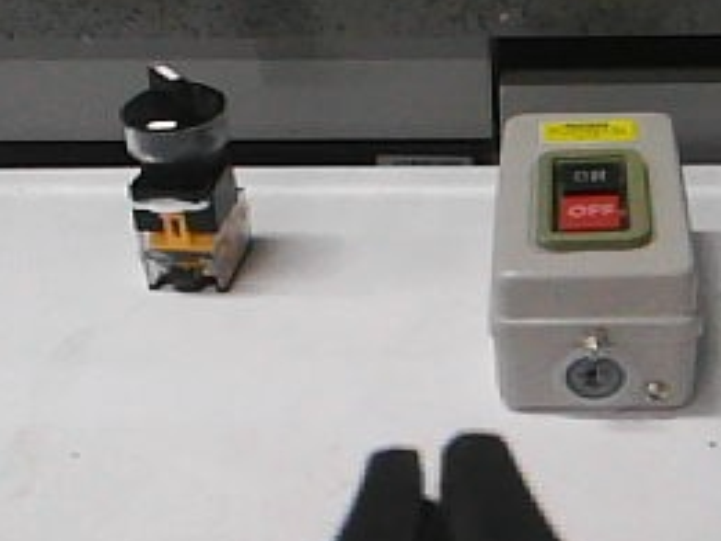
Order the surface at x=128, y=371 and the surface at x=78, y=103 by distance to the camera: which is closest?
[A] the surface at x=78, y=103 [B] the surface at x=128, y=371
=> [B]
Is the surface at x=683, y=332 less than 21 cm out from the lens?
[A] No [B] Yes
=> [A]
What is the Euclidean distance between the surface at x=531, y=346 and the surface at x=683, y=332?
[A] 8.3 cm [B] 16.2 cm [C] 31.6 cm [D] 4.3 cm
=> [D]
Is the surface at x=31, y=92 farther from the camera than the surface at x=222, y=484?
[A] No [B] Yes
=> [B]
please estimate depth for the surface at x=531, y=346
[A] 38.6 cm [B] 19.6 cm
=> [A]
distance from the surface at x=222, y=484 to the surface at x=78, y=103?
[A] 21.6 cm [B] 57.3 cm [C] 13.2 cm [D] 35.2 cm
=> [A]
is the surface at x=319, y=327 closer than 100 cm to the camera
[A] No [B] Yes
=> [B]
